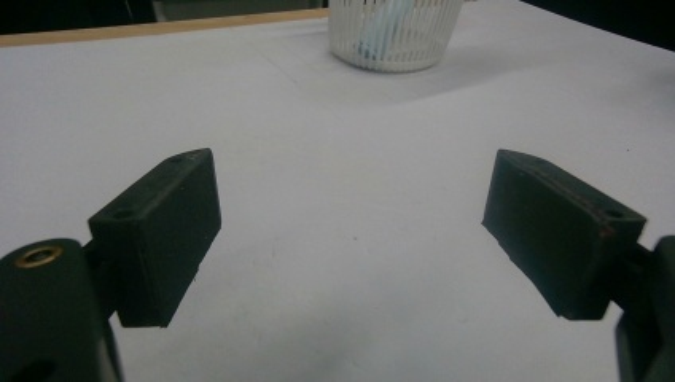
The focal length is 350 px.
What distance is the point at <559, 258> from the camera at? 3.1 inches.
Which of the point at <142, 29> or the point at <401, 244> is the shorter distance from the camera? The point at <401, 244>.
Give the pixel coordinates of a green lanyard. I don't see the green lanyard anywhere in the frame.
